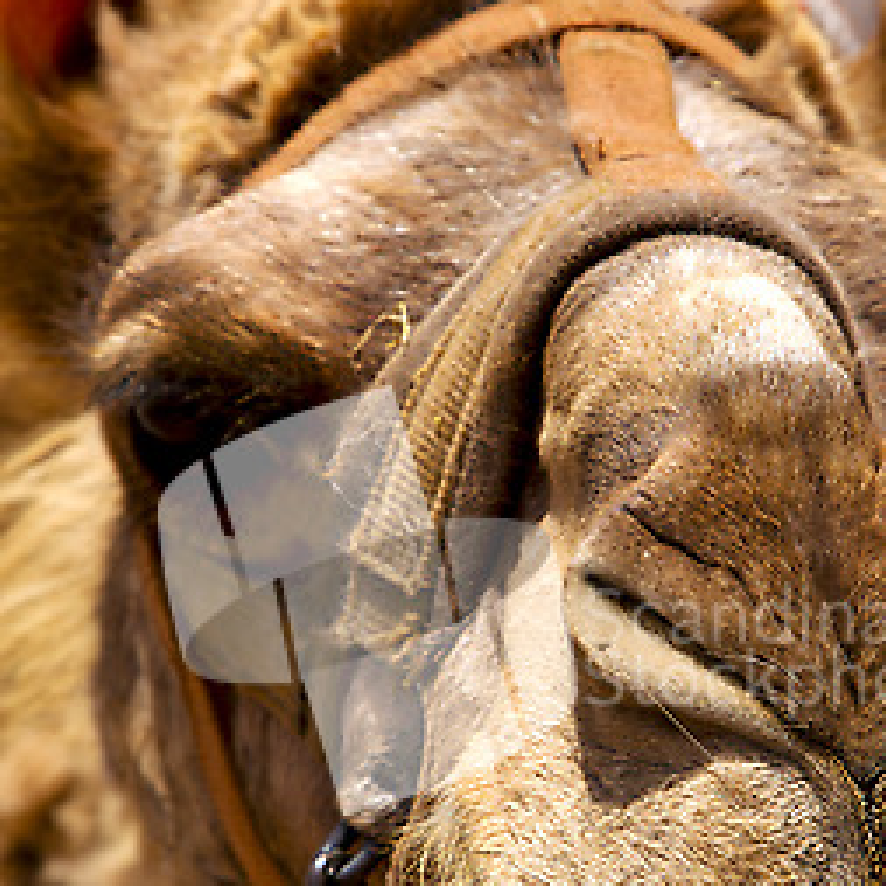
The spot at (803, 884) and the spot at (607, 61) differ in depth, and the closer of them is the spot at (803, 884).
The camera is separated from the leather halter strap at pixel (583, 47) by 36.2 inches.
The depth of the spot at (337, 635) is 34.4 inches.
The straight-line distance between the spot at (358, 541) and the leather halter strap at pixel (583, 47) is 7.8 inches.
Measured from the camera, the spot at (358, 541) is 33.8 inches away.
